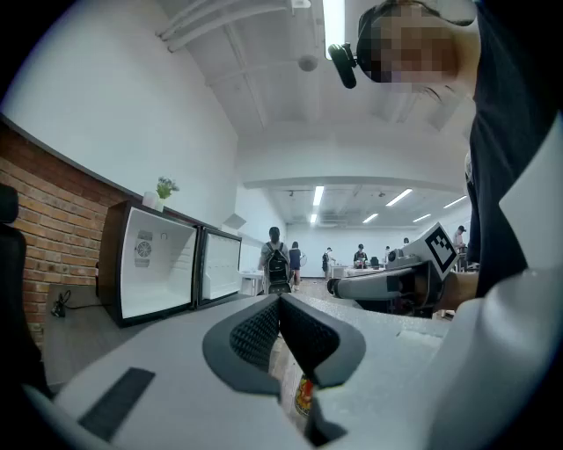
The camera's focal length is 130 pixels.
[request] Quick one: depth of the surface at (266, 158), in m? Just the number.
[reply] 1.88
[request] Let me check the distance from the surface at (318, 120) to the surface at (266, 158). Give it in m. Just the number.
[reply] 1.14
[request] From the viewpoint of this shot, is the surface at (364, 122) under 1.1 m away? (Y/N)
[reply] N
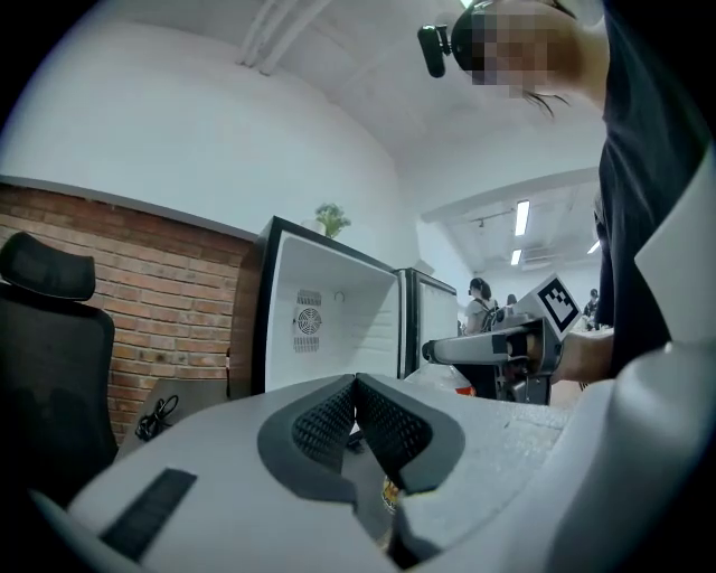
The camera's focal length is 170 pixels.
[request] Quick one: depth of the surface at (408, 297), in m? Just the number.
[reply] 0.51
[request] Let me check the distance from the surface at (425, 297) to the surface at (328, 262). Give it in m. Just the number.
[reply] 0.34
[request] From the viewpoint of this shot, is the surface at (425, 297) under 1 m away? (Y/N)
[reply] Y
